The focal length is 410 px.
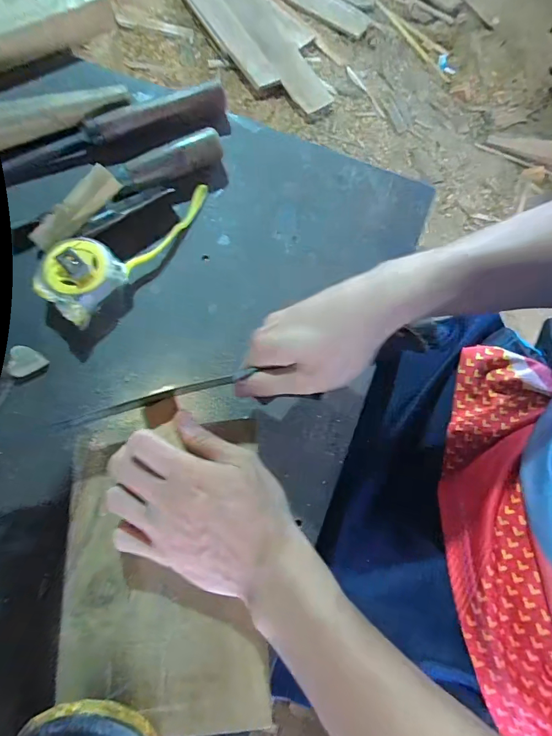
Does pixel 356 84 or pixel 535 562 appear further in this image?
pixel 356 84

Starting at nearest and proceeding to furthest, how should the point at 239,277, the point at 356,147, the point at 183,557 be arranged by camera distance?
the point at 183,557
the point at 239,277
the point at 356,147

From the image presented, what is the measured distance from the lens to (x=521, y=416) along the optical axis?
1.163ft

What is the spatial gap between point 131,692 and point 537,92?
82.44 inches

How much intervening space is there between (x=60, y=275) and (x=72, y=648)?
0.945 ft

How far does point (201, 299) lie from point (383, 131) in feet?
4.631

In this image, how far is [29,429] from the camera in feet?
1.129

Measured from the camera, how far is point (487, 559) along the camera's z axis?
31.6 centimetres

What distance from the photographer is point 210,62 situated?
1.500 meters

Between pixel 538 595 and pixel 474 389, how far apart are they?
0.170 meters

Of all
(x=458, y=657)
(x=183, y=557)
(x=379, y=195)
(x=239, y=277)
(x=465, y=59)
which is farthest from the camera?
(x=465, y=59)

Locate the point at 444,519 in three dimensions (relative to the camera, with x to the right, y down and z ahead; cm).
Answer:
(14.7, 13.1, 35.3)

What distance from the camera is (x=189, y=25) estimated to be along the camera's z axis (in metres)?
1.557

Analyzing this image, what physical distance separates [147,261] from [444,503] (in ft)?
1.165

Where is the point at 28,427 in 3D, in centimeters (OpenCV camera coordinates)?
(-20.9, 5.0, 34.4)

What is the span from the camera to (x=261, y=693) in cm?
28.2

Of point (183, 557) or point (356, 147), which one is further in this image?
point (356, 147)

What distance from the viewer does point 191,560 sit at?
0.277 m

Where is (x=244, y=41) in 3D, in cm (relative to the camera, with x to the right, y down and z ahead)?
(-11.3, -116.7, 145.6)

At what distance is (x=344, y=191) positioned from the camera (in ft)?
1.440

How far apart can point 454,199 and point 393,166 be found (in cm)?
23.8

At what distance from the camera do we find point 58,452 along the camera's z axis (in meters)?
0.338
